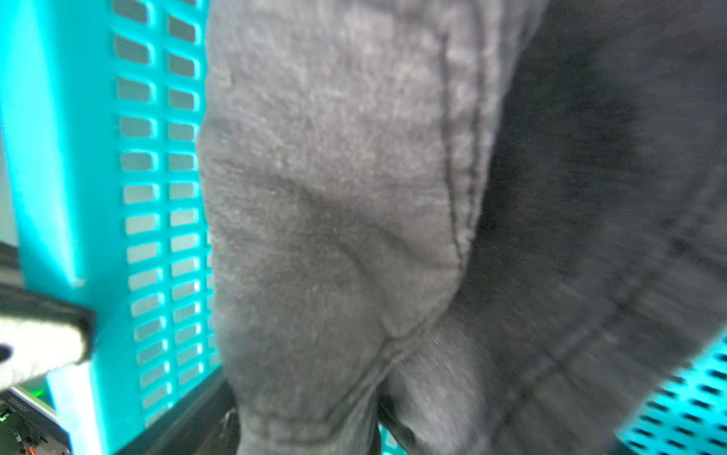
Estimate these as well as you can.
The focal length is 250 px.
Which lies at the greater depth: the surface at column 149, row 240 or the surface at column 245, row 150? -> the surface at column 149, row 240
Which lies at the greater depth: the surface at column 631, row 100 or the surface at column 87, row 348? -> the surface at column 87, row 348
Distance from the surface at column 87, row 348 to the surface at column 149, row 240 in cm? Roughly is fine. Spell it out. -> four centimetres
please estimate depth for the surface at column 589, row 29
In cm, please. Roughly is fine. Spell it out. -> six centimetres
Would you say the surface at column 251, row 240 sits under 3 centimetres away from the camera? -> no
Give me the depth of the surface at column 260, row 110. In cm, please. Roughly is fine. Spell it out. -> six centimetres
